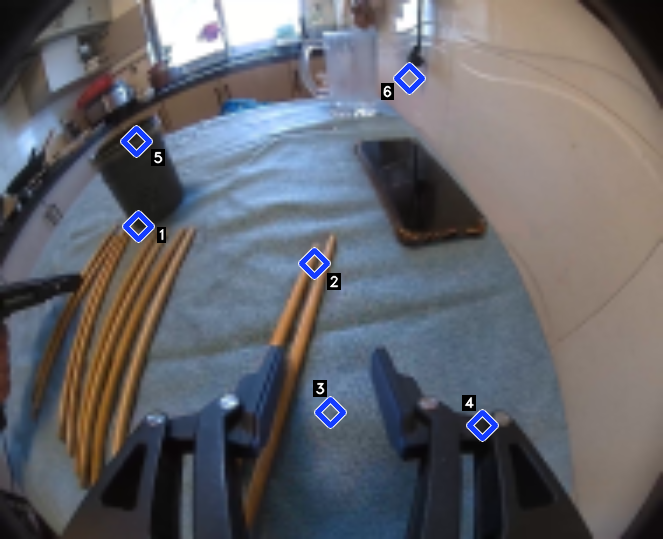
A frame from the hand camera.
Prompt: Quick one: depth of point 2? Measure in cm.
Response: About 17.1 cm.

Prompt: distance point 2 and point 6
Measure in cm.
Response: About 66.0 cm.

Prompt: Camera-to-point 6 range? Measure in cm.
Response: About 48.1 cm.

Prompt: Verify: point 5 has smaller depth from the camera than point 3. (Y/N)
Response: N.

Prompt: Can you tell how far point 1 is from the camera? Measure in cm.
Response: About 21.7 cm.

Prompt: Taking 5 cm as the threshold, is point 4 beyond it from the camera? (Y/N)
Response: Y.

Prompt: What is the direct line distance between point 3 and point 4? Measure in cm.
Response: About 7.4 cm.

